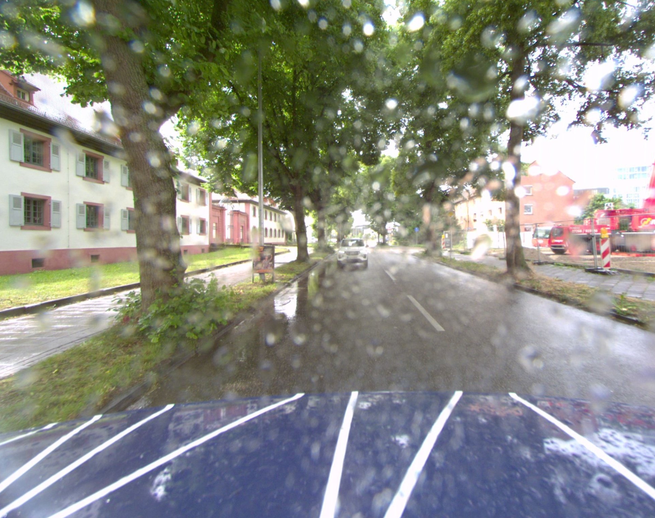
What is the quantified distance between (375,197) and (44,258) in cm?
5128

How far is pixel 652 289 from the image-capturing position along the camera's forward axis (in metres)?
7.74

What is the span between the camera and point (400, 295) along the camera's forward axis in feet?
27.9

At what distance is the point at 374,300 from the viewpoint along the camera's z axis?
26.1ft

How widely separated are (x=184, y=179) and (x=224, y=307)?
26.4 m

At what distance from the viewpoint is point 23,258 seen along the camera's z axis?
50.8ft

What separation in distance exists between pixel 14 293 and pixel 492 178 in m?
21.9

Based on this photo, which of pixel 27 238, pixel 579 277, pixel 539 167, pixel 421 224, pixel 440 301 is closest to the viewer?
pixel 440 301

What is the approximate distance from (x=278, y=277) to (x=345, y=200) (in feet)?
115

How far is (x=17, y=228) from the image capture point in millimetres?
15246

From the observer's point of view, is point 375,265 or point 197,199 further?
point 197,199

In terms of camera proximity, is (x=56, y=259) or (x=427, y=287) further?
(x=56, y=259)

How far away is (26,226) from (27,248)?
42.2 inches

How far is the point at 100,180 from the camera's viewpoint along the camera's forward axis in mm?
19578

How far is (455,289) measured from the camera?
934 cm

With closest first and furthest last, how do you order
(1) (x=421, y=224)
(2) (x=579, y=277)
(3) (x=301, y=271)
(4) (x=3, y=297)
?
(4) (x=3, y=297) → (2) (x=579, y=277) → (3) (x=301, y=271) → (1) (x=421, y=224)

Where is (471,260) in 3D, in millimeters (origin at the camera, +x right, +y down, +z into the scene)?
(9130, 63, 18645)

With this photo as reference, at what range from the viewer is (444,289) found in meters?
9.36

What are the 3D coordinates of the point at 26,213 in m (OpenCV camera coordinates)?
(-14.06, -2.20, 15.83)

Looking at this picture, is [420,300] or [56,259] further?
[56,259]

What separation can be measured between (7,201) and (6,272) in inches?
121

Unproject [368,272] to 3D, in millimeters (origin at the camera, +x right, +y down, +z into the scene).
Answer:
(1883, 600, 13699)

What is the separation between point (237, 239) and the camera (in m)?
41.7
